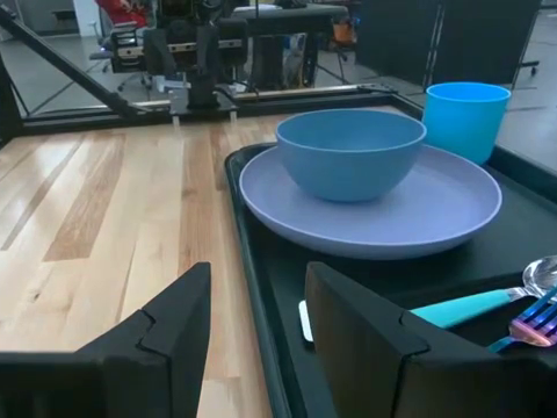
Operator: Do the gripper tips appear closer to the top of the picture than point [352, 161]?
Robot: No.
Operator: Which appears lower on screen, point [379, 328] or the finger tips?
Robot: In the picture, point [379, 328] appears lower than the finger tips.
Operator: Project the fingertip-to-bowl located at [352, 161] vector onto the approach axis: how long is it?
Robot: Counting only the direction the gripper points, the bowl located at [352, 161] is ahead of the jaw tips by 233 mm.
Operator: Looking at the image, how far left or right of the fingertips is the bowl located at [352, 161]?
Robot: The left-right offset of the bowl located at [352, 161] with respect to the end effector is 104 mm right.
